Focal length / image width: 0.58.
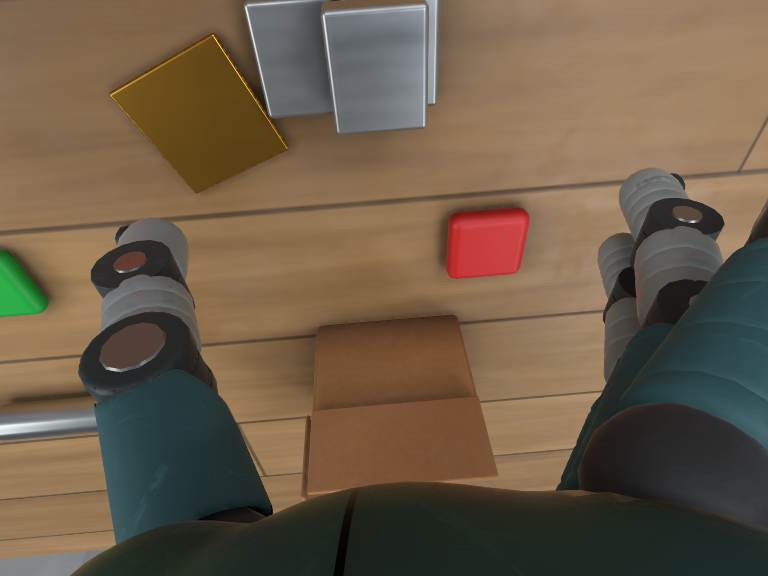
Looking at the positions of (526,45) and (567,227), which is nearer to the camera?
(526,45)

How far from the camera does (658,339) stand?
0.269ft

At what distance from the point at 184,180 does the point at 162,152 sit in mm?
22

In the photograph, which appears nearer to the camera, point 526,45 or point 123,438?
point 123,438

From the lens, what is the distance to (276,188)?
0.31m

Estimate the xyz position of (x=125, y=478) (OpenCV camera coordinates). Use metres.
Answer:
(-0.044, 0.033, 0.077)

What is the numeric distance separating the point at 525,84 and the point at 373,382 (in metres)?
0.24

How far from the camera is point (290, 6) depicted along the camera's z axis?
0.23 metres

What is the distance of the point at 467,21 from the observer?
0.819 ft

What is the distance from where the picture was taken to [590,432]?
2.95 inches

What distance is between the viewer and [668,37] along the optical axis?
262 mm

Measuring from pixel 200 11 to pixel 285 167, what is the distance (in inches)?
3.81

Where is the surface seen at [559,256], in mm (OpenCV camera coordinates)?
(146, -26, 374)

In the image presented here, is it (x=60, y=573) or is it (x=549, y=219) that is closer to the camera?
(x=549, y=219)

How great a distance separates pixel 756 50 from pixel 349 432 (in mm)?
355

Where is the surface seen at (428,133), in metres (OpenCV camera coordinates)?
(0.029, -0.100, 0.293)

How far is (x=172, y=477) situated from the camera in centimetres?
7.5

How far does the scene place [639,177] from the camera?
12.6 centimetres

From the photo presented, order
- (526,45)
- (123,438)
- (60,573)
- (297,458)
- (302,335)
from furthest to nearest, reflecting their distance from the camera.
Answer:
(60,573)
(297,458)
(302,335)
(526,45)
(123,438)

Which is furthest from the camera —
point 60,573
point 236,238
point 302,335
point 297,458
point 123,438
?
point 60,573

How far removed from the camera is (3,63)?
0.25m

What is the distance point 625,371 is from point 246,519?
2.76 inches

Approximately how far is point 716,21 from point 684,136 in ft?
0.23
